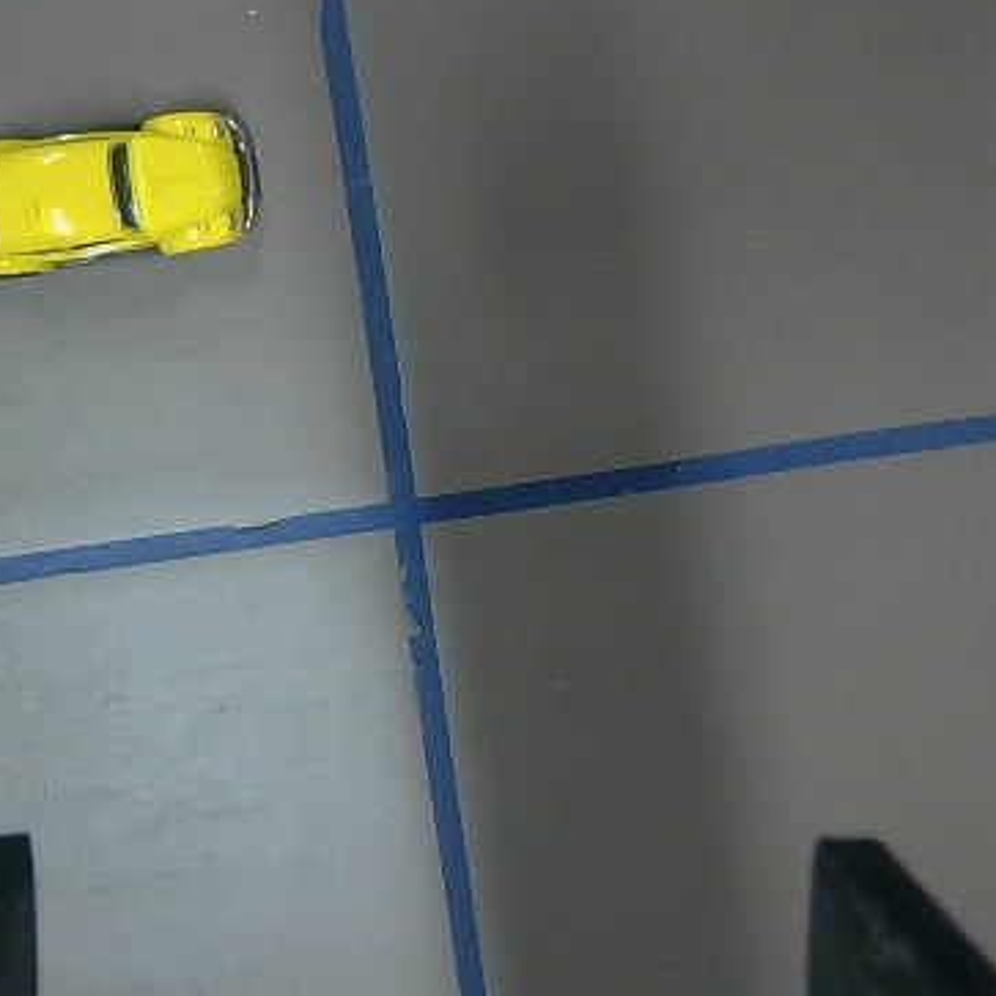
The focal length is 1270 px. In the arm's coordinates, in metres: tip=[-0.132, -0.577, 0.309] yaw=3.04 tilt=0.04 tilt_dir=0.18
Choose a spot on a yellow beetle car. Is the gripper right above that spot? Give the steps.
Yellow beetle car: at (171, 185)
Spot straight below the gripper: (381, 466)
Gap right in the picture ≈ -0.071 m
Gap up in the picture ≈ 0.102 m
Picture right, in the arm's axes = (cos(yaw), sin(yaw)) = (cos(3.04), sin(3.04)) = (-0.995, 0.101)
Picture up, in the arm's axes = (-sin(yaw), cos(yaw)) = (-0.101, -0.995)
Move = gap right × picture right + gap up × picture up = -0.071 × (-0.995, 0.101) + 0.102 × (-0.101, -0.995) = (0.060, -0.109) m
Target = tip + move = (-0.132, -0.577) + (0.060, -0.109) = (-0.072, -0.686) m
Length of the move = √(0.060² + (-0.109)²) = 0.124 m
Lined up (within 0.02 m)? 0.124 ≥ 0.02, so no
